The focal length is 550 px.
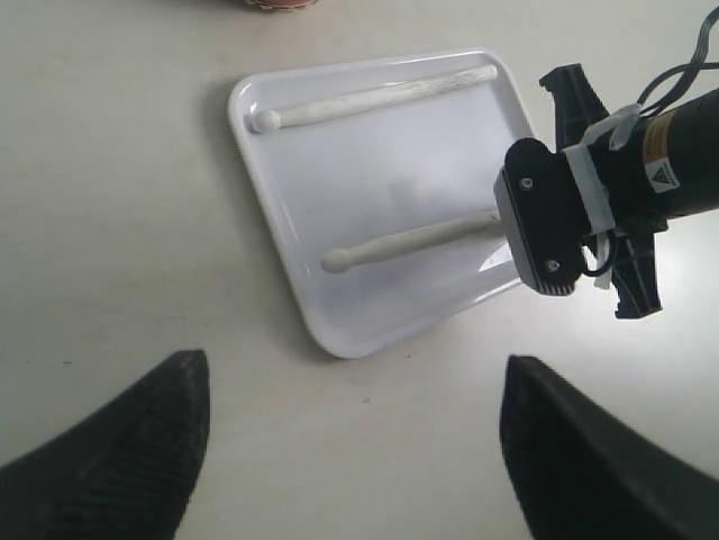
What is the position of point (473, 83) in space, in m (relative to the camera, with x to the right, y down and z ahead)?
(0.097, -0.135, 0.463)

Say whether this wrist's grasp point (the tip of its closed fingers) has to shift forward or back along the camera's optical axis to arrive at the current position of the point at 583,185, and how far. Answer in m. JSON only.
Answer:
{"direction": "forward", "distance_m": 0.153}

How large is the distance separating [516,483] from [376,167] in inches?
12.13

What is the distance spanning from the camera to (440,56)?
0.45 meters

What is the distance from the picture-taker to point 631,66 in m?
0.59

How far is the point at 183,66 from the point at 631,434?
33.8 centimetres

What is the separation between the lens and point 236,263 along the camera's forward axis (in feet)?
1.10

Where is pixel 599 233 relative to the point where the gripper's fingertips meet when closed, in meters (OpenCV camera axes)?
(0.117, -0.038, 0.153)

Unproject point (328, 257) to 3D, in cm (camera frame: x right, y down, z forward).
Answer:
(-1.9, 0.8, 35.8)

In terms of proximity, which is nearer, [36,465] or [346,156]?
[36,465]

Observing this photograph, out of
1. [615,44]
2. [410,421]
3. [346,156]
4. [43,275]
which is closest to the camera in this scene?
[43,275]

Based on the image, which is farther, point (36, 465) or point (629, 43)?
point (629, 43)

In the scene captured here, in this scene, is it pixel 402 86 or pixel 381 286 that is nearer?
pixel 381 286

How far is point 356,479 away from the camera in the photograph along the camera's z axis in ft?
1.09

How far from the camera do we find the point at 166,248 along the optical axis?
0.32 m

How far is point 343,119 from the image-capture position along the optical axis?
0.40 m

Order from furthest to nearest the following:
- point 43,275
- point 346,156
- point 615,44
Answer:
point 615,44 > point 346,156 > point 43,275

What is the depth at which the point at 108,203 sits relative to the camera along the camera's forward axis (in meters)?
0.31

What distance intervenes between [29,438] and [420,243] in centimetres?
25.5

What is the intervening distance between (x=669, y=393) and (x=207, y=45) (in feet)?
1.52

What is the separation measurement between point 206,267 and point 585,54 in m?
0.44

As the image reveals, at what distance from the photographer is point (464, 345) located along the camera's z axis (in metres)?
0.40

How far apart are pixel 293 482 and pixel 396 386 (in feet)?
0.29

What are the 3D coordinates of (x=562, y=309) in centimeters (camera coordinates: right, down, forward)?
(16.5, 5.2, 45.0)

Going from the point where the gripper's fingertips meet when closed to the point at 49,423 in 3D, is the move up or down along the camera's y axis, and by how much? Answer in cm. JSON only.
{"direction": "down", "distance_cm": 5.4}

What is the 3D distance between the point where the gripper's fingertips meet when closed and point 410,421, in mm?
257

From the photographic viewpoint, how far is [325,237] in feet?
1.20
